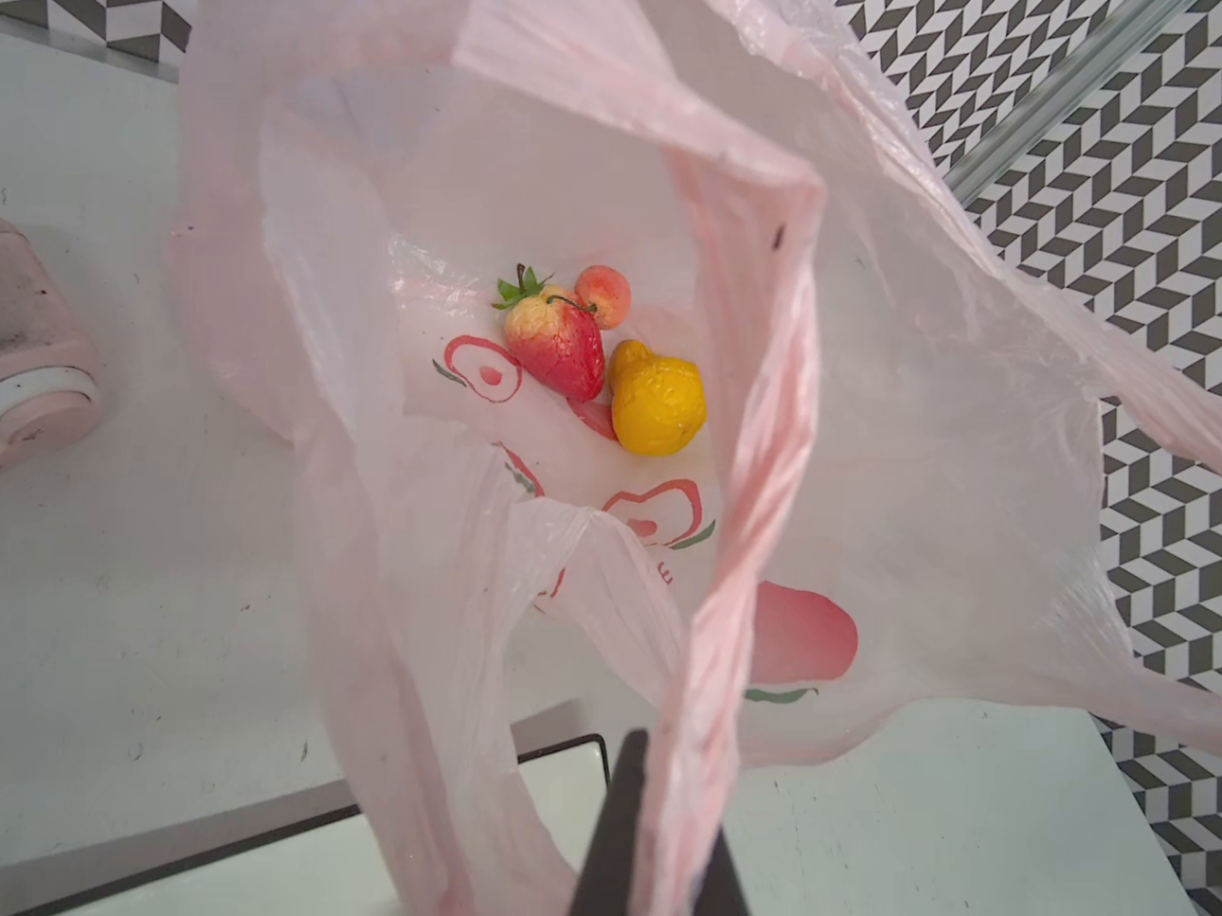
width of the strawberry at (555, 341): 0.05 m
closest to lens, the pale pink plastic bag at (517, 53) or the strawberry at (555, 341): The pale pink plastic bag
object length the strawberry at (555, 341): 0.08 m
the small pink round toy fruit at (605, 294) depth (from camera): 0.43 m
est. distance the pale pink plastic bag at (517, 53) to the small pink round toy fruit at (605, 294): 0.35 m
